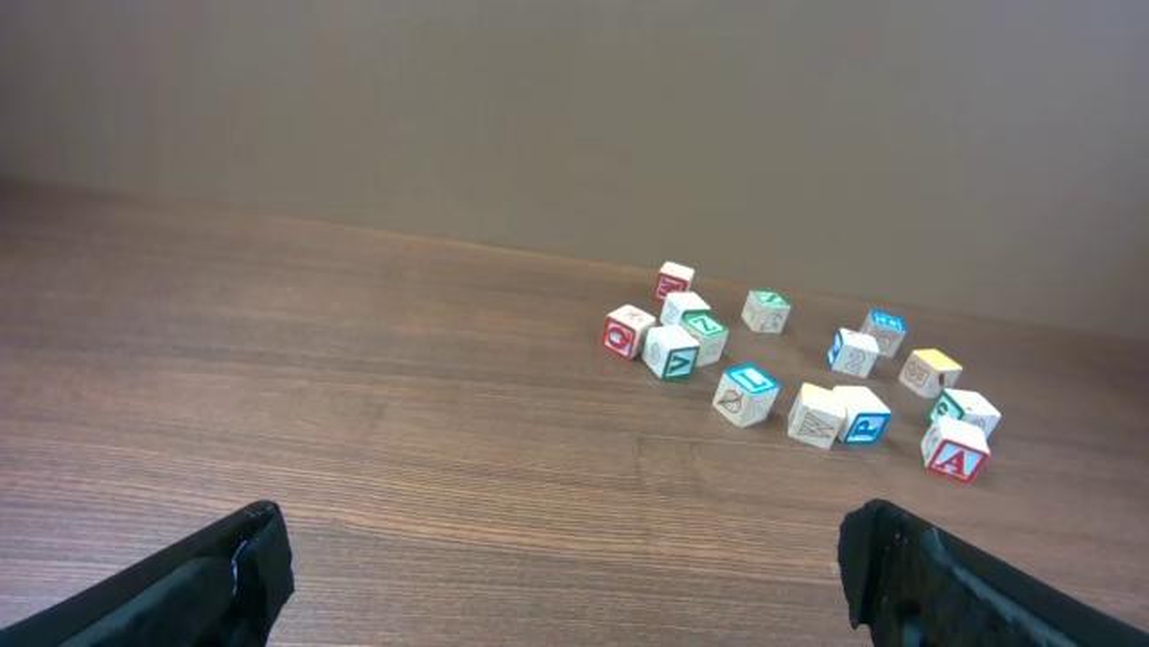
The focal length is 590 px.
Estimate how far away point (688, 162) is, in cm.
58.0
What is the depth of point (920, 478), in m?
0.397
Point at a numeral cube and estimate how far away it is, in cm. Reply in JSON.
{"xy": [747, 387], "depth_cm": 40.5}
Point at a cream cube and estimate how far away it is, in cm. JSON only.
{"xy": [815, 419], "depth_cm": 40.0}
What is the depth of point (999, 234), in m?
0.627
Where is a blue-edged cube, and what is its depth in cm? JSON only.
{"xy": [868, 412], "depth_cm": 40.4}
